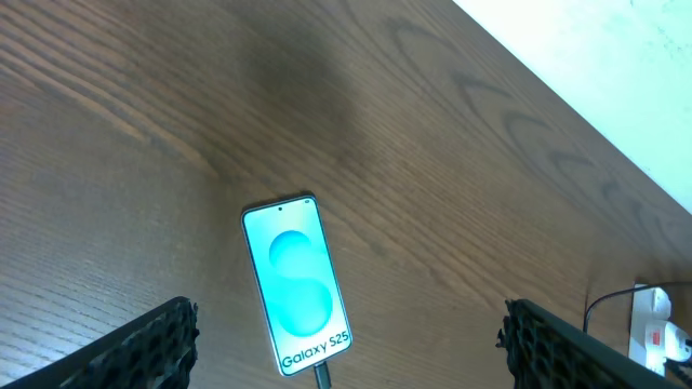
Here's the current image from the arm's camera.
Need depth of the spot at pixel column 156, row 237 from the camera. Tell me briefly.
Answer:
Looks like 272 mm.
Need depth of the spot at pixel column 531, row 218 from the camera. Tell me briefly.
Answer:
Looks like 476 mm.
Need depth of the spot at pixel column 306, row 120 from the camera. Tell me briefly.
Answer:
Looks like 344 mm.
Need depth of the spot at pixel column 378, row 89 from the camera. Tell me briefly.
Answer:
Looks like 388 mm.
Need depth of the spot at pixel column 655, row 92 from the camera. Tell me briefly.
Answer:
Looks like 487 mm.
Need depth of the spot at pixel column 177, row 226 from the camera. Tell me briefly.
Answer:
Looks like 279 mm.
